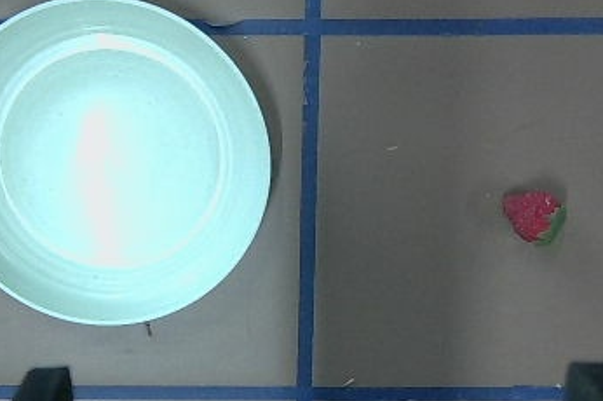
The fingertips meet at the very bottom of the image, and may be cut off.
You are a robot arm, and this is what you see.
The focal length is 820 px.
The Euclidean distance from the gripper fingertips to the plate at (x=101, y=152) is 35.8 centimeters.
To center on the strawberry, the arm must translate right.
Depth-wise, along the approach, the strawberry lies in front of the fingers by 32.3 centimeters.
